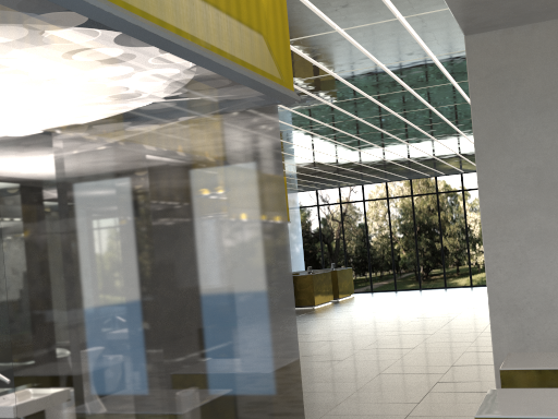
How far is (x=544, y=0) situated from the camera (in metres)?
12.9

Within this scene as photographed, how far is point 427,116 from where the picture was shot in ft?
89.9

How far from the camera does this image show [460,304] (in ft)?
130

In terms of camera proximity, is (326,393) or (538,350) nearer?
(538,350)

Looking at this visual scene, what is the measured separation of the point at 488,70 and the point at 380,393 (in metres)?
6.04

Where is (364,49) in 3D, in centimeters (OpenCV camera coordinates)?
(134, -273, 1739)

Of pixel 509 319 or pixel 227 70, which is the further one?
pixel 509 319

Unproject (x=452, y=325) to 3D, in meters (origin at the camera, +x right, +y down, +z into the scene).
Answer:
(4.88, 3.51, 30.44)

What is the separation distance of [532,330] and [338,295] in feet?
114

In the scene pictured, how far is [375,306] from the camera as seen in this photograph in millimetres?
42318

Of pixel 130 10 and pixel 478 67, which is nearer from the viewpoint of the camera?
pixel 130 10

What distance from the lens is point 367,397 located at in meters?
16.9

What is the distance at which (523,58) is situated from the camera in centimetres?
1418

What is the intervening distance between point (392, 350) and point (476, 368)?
4139 mm

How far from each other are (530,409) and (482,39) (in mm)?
7076

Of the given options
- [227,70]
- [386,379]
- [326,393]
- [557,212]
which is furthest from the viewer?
[386,379]

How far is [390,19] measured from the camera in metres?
15.1

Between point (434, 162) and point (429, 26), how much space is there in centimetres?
2795

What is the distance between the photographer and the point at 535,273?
14079 millimetres

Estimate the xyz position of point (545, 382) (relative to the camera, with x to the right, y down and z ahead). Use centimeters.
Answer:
(266, 185, 1103)

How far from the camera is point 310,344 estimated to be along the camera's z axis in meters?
27.0

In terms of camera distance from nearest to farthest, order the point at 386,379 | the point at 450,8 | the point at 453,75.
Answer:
the point at 450,8 < the point at 386,379 < the point at 453,75

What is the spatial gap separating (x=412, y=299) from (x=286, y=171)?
9202 mm
